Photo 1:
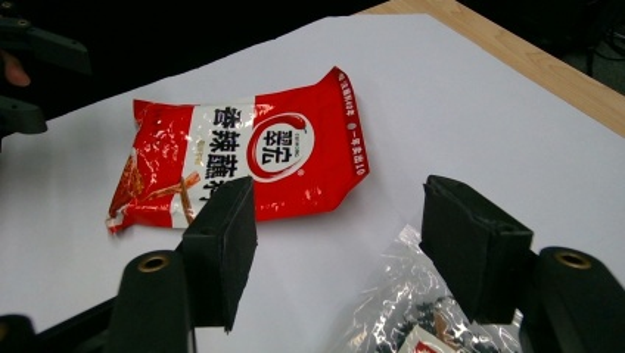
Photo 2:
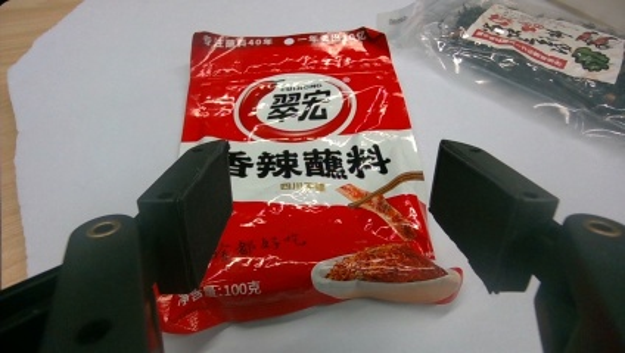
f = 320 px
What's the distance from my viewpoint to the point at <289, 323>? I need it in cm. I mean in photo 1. Looks like 21.0 cm.
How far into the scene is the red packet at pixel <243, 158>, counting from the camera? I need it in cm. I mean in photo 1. Looks like 28.7 cm.
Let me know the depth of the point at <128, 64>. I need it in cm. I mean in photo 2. Around 26.7 cm.
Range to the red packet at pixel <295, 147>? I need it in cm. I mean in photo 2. It's about 21.1 cm away.
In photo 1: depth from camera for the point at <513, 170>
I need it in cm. Approximately 26.0 cm.
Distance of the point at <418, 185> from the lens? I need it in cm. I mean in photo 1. Roughly 26.1 cm from the viewpoint.
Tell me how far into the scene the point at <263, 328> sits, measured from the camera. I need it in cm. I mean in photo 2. The point at <263, 328> sits about 14.9 cm away.
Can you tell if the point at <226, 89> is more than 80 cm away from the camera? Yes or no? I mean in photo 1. no
